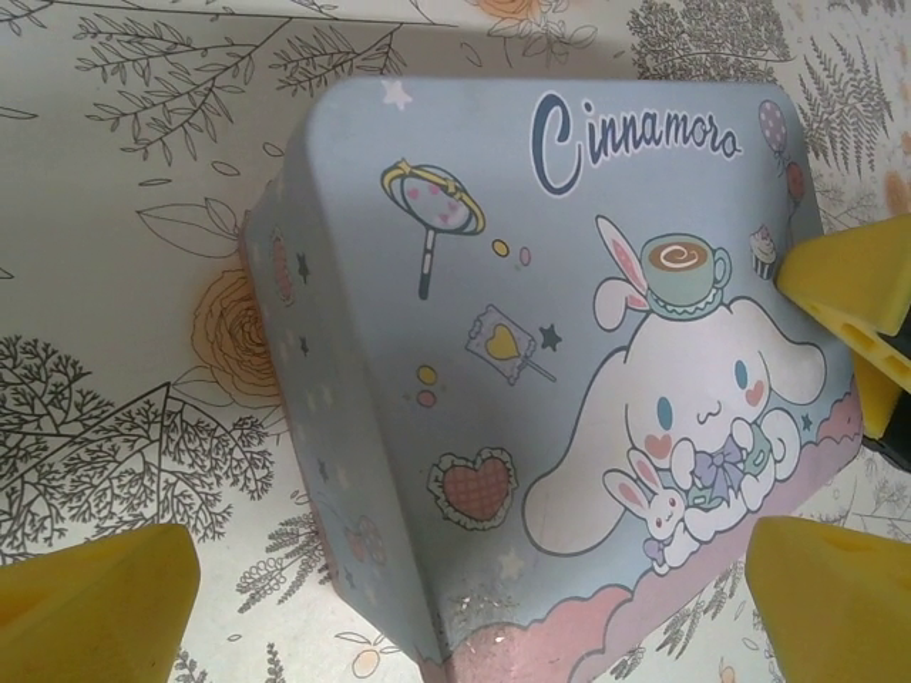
TCP correction for the cartoon-printed tin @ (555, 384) ... 1.8cm to the right, 1.3cm up.
the floral table cover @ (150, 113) left/right of gripper ... Left.
forward gap from the jaw tips along the gripper's axis to the floral table cover ... 9.1cm.
wrist frame vert delta from the tool axis to the floral table cover ... 6.3cm up.
remaining stroke from the gripper tips to the cartoon-printed tin ... 3.2cm.
